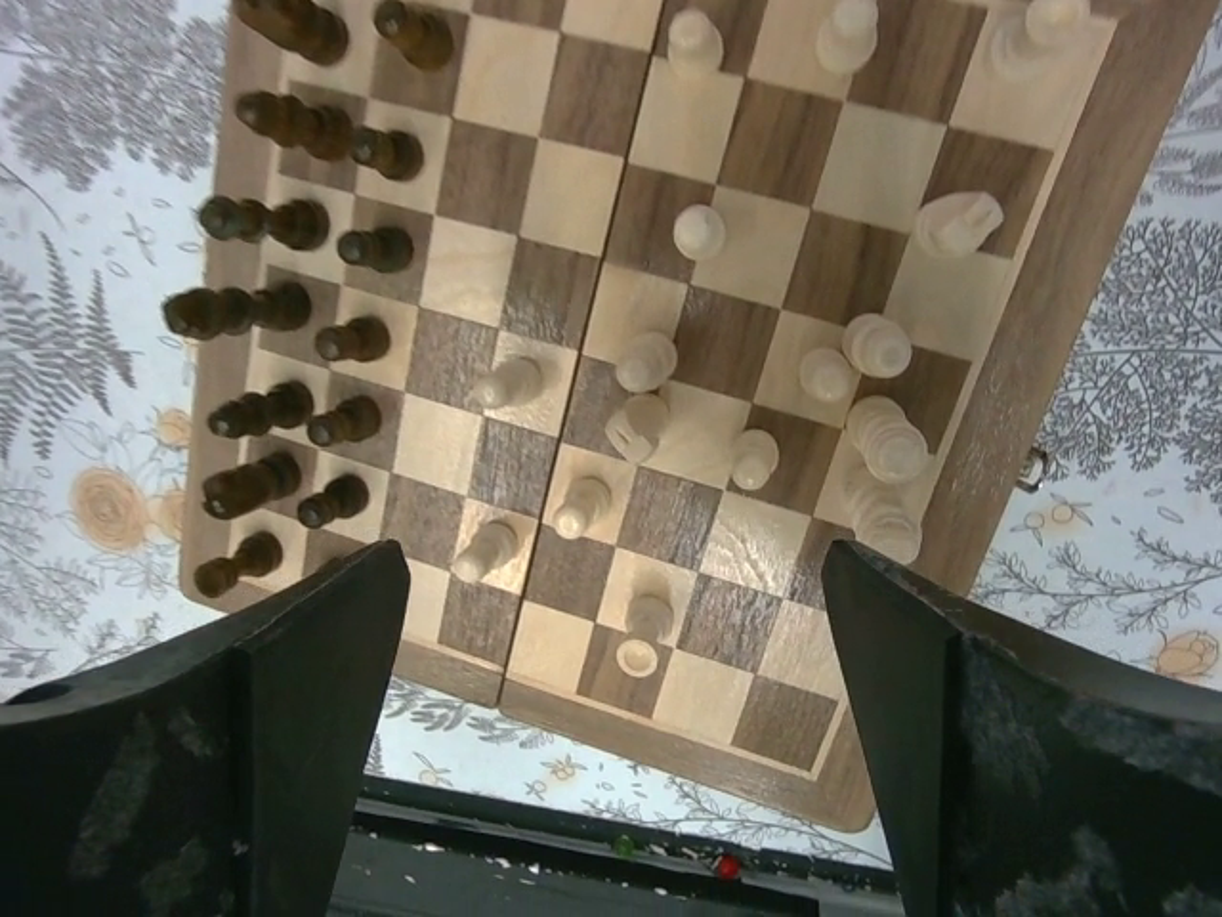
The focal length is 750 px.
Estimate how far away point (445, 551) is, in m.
0.28
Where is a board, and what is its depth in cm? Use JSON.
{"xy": [545, 199], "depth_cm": 23.8}
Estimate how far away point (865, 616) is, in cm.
12.8
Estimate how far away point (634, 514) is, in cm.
25.8
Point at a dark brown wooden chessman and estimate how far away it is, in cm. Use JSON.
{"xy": [319, 128], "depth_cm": 23.3}
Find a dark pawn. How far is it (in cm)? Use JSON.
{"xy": [346, 495], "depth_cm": 26.8}
